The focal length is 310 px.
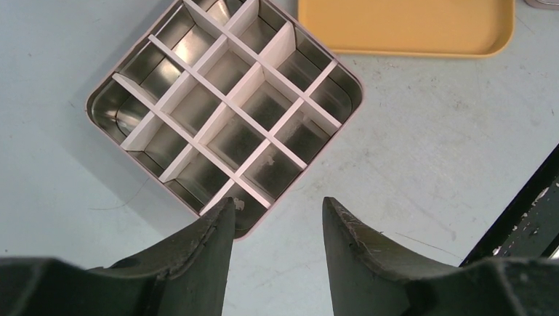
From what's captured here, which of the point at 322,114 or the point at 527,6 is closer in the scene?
the point at 322,114

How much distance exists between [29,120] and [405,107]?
390 mm

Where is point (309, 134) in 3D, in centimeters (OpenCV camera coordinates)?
(3.0, -2.4, 31.9)

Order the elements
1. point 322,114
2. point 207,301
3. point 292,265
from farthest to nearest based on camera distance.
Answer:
point 292,265 > point 322,114 > point 207,301

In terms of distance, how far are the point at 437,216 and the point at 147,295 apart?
330 millimetres

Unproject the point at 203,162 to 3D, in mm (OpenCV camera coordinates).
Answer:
(-78, 5, 320)

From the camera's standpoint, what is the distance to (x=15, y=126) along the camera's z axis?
32.2 centimetres

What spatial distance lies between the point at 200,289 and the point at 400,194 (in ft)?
0.92

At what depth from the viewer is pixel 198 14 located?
0.909ft

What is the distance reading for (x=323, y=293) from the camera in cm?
31.6

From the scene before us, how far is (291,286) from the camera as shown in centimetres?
31.7

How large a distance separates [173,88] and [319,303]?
0.25m

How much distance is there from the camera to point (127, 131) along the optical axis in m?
0.30

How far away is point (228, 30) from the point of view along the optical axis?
0.909 ft

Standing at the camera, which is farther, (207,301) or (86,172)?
(86,172)

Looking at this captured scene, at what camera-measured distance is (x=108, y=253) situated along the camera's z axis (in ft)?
1.04

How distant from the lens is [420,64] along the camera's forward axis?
328 mm

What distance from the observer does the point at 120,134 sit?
28.9cm

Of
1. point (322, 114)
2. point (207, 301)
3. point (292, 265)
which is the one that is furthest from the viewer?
point (292, 265)

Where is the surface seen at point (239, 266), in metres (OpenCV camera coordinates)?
(-0.041, 0.111, 0.317)

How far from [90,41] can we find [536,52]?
0.47 metres

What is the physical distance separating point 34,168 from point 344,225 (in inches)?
13.80

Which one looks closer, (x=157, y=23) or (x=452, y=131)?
(x=157, y=23)
